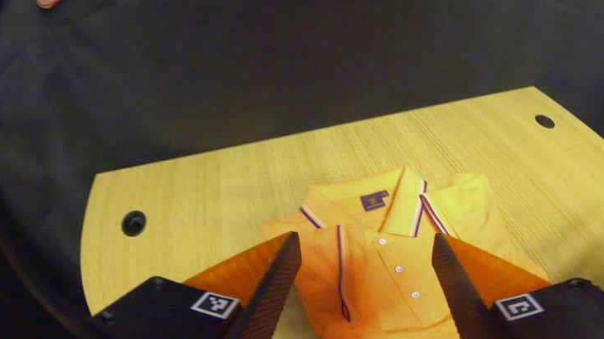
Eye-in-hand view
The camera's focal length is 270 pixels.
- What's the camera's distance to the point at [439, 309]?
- 22.3 cm
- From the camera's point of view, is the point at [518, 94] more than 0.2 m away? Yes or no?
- yes
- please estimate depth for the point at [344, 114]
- 47.2 cm
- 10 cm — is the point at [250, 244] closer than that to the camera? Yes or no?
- no
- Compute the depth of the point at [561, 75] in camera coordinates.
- 44.0 cm
